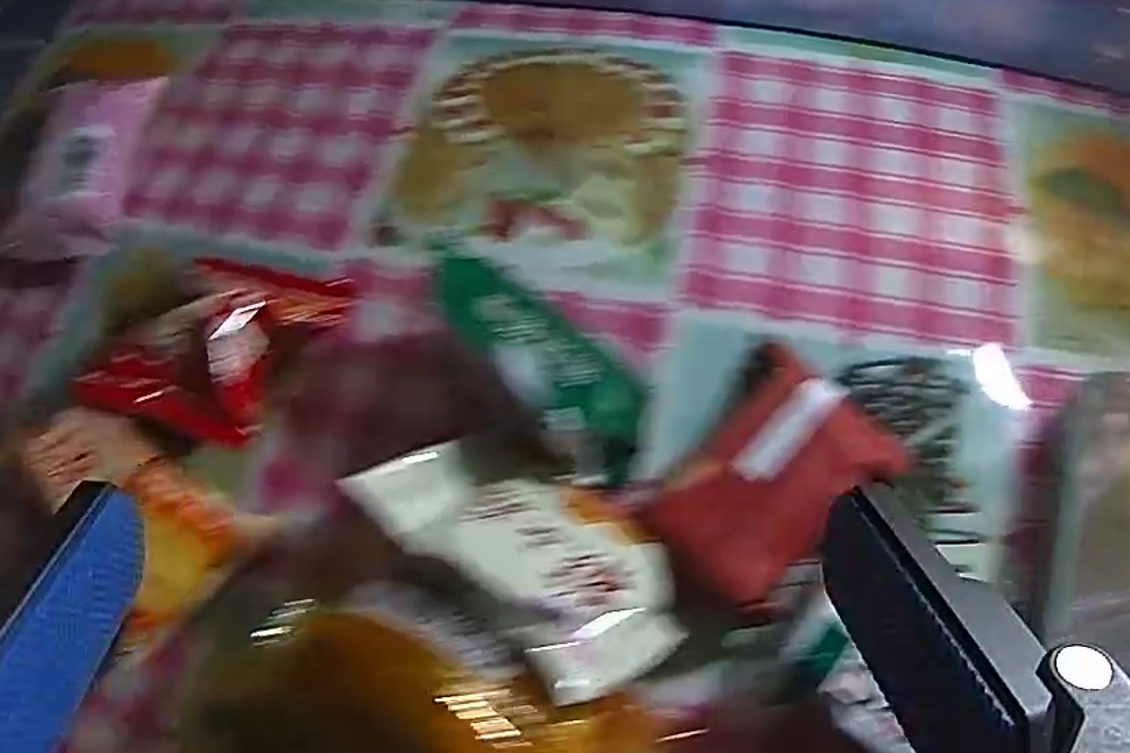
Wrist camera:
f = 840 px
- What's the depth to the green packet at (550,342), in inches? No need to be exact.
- 9in
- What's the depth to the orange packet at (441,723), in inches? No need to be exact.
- 7in
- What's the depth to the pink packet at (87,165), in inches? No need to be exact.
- 13in
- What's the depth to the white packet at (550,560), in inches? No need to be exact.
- 8in
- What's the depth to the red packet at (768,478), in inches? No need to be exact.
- 9in
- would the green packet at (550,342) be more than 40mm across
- No
